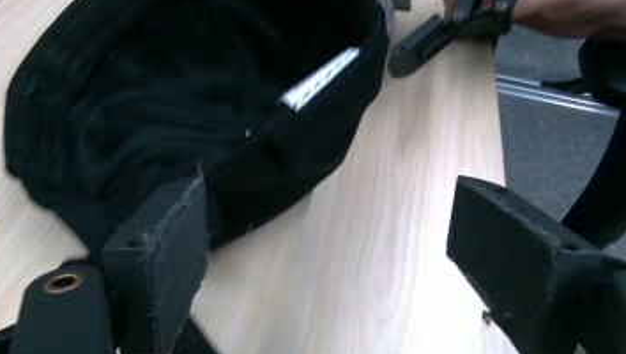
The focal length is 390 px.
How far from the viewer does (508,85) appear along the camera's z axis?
1.350m

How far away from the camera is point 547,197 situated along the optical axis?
109.9cm

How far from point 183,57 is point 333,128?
0.146 meters

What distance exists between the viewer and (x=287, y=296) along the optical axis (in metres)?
0.200

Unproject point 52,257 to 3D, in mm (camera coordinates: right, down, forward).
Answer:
(-141, 43, 199)

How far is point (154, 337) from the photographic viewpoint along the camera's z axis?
0.069 m

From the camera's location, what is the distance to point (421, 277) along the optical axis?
213mm

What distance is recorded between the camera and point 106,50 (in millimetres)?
229

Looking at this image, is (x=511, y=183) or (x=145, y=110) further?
(x=511, y=183)

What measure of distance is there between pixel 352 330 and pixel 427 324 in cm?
3.9

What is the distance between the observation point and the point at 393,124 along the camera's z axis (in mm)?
276

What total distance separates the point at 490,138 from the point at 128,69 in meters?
0.249

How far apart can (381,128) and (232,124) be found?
10.3 cm

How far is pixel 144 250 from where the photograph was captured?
6.6 centimetres

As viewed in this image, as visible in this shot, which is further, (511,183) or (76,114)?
(511,183)

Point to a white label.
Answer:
[319,85]

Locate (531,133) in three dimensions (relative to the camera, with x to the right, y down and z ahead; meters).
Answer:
(0.683, -0.136, 1.229)

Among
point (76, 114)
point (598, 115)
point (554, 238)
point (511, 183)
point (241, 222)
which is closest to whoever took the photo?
point (554, 238)
